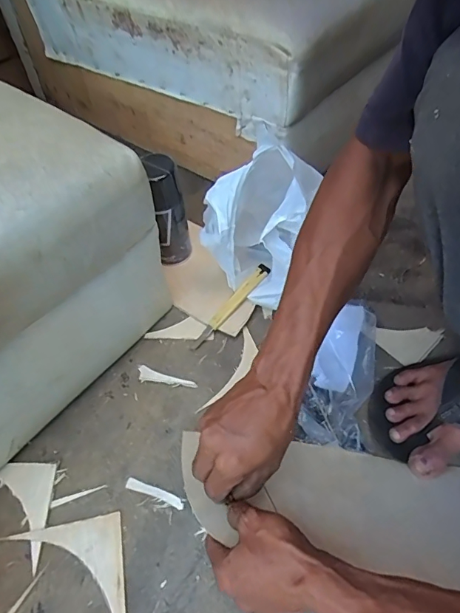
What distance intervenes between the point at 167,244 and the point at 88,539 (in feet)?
1.35

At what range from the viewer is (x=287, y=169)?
59.0cm

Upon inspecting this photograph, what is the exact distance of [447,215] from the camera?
0.951 feet

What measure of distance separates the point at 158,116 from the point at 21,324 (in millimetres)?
573

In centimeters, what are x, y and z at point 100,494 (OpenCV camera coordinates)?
(-15.2, 22.1, 50.2)

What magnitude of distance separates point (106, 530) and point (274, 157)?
48.4 centimetres

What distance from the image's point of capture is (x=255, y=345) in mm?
618

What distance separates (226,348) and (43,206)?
1.039 feet

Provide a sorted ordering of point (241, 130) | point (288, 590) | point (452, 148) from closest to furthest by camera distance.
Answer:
point (452, 148)
point (288, 590)
point (241, 130)

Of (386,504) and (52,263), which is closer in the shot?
(52,263)

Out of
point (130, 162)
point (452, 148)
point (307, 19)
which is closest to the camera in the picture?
point (452, 148)

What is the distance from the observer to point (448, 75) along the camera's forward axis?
249 mm

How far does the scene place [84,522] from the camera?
48.1 cm

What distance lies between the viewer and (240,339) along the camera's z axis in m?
0.62

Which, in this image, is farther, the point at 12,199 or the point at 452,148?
the point at 12,199

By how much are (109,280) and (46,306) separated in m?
0.08

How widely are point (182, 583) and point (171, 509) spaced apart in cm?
7.2

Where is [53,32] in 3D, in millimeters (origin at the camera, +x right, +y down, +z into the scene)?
(-361, -563, 878)

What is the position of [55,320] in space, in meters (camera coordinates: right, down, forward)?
(-0.184, 0.015, 0.450)

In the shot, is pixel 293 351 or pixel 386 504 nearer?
pixel 293 351

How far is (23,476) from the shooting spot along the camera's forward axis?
512 millimetres

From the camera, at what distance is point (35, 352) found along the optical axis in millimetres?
449

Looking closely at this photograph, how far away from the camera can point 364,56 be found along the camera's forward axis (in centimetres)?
71.8
